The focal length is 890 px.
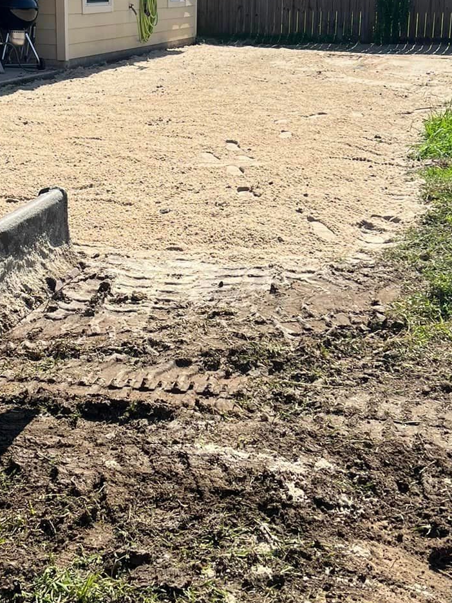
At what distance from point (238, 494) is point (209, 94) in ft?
28.5

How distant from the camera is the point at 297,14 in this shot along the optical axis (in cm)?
2036

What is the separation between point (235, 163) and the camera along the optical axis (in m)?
7.17

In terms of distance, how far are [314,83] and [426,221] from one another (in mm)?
7136

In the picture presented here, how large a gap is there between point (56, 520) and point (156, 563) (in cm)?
35

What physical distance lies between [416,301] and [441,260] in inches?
25.2

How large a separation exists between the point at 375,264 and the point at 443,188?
1783 millimetres

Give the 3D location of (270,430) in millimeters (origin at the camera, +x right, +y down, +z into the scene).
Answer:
(153, 448, 3207)

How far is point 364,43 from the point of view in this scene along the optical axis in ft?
65.4

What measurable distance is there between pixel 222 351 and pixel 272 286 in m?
0.87

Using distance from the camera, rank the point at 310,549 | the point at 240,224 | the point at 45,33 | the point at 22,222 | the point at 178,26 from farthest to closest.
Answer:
the point at 178,26
the point at 45,33
the point at 240,224
the point at 22,222
the point at 310,549

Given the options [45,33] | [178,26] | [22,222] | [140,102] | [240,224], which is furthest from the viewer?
[178,26]

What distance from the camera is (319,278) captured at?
4.74 m

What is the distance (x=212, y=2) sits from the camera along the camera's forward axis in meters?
20.6

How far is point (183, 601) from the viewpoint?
2.37 metres

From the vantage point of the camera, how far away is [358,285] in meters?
4.66

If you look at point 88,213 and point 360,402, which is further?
point 88,213

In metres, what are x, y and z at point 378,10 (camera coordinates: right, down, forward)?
(3.49, -6.64, 19.87)

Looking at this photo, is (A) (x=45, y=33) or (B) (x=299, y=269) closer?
(B) (x=299, y=269)

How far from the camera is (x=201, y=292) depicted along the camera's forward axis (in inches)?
178

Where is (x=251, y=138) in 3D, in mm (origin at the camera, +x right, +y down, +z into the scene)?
(236, -1520, 8162)

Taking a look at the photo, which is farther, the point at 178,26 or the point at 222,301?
the point at 178,26

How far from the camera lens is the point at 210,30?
20.7 m
